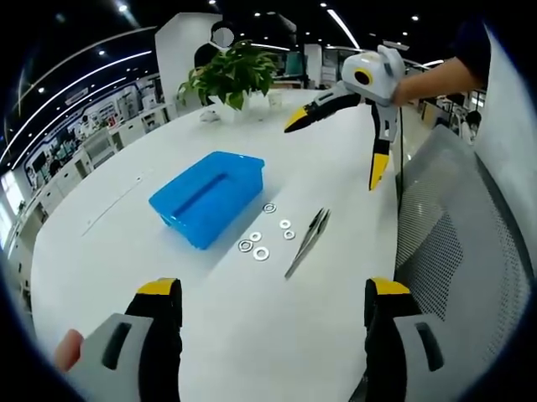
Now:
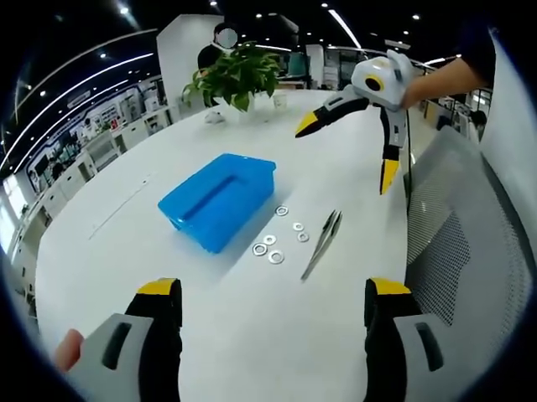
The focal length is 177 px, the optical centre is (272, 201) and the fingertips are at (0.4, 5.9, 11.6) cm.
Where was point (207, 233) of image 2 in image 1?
[196, 229]
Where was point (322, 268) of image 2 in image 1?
[308, 266]
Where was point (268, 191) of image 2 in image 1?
[257, 188]
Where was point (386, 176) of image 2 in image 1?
[375, 170]
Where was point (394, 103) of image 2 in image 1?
[385, 97]
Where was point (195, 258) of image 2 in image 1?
[183, 254]
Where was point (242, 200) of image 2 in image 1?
[231, 197]
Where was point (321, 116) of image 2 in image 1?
[311, 111]
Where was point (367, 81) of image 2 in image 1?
[357, 75]
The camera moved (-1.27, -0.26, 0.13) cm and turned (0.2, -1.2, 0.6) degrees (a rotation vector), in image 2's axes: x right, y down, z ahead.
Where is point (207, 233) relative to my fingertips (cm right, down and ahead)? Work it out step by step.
Same point in image 1: (196, 229)
Lens distortion: small
Without the rotation = (196, 229) rotated by (-0.2, 1.2, -0.6) degrees = (201, 230)
Parallax in x = 201 - 207 = -6 px, too small to triangulate
Depth ≈ 19.1 cm
Right of the camera ≈ -7.4 cm
Down from the camera ≈ 3.6 cm
Offset = (right, down, depth) - fingertips = (-7.4, 3.6, 19.1) - (0.4, 5.9, 11.6) = (-7.8, -2.3, 7.5) cm
Would the fingertips close on that exact spot? no
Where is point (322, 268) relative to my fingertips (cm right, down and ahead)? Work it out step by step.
Same point in image 1: (308, 266)
Lens distortion: small
Without the rotation = (308, 266) rotated by (-0.2, 1.2, -0.6) degrees = (313, 267)
Parallax in x = 313 - 322 = -9 px, too small to triangulate
Depth ≈ 19.5 cm
Right of the camera ≈ 6.0 cm
Down from the camera ≈ 8.0 cm
Offset = (right, down, depth) - fingertips = (6.0, 8.0, 19.5) - (0.4, 5.9, 11.6) = (5.6, 2.1, 7.9) cm
Would the fingertips close on that exact spot? no
